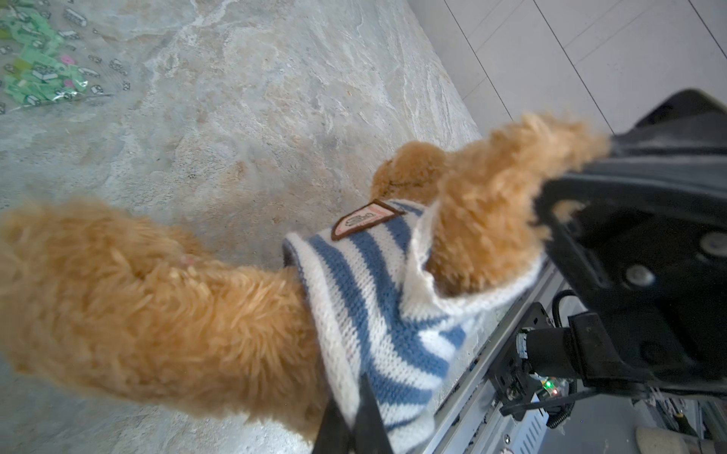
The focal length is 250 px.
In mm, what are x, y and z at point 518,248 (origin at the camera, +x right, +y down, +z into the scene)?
(55, 2, 83)

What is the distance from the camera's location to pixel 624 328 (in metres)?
0.107

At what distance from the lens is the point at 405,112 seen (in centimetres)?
45.3

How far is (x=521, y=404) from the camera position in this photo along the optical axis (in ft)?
1.104

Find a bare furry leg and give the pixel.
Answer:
(137, 283)

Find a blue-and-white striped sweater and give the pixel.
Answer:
(374, 290)

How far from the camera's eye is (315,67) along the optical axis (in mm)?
373

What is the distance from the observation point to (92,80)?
0.218 meters

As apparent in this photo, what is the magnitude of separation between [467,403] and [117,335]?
364 mm

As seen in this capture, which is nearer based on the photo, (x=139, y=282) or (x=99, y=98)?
(x=139, y=282)

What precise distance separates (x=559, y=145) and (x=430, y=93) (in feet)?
1.731

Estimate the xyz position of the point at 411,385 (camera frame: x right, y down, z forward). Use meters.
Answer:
(0.023, 0.051, 0.096)

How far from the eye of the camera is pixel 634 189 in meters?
0.074

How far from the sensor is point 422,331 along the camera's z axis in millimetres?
97

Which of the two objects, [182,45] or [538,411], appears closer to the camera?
[182,45]

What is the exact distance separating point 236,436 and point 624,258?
25.5cm

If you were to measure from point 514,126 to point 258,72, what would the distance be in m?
0.337

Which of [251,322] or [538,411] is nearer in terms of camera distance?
[251,322]

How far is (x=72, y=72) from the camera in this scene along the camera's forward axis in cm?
21.1
